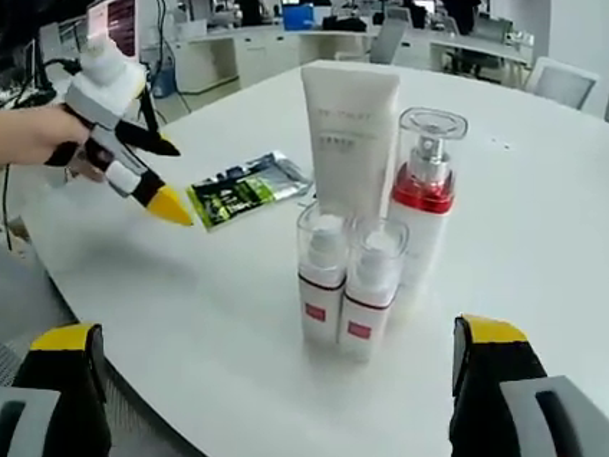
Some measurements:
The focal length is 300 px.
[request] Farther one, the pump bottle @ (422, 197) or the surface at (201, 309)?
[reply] Between the surface at (201, 309) and the pump bottle @ (422, 197), the one that lies farther from the camera is the surface at (201, 309).
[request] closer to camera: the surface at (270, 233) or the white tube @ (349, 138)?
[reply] Of the surface at (270, 233) and the white tube @ (349, 138), the lower depth value goes to the white tube @ (349, 138).
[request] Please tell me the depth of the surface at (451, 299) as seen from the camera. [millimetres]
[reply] The camera sees the surface at (451, 299) at a depth of 255 mm.
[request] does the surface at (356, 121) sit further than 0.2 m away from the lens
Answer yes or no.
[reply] No
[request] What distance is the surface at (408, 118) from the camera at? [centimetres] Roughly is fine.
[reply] Looking through the camera, the surface at (408, 118) is about 16 cm away.
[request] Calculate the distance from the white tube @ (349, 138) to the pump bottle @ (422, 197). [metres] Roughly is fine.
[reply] As the crow flies, the white tube @ (349, 138) to the pump bottle @ (422, 197) is 0.06 m.
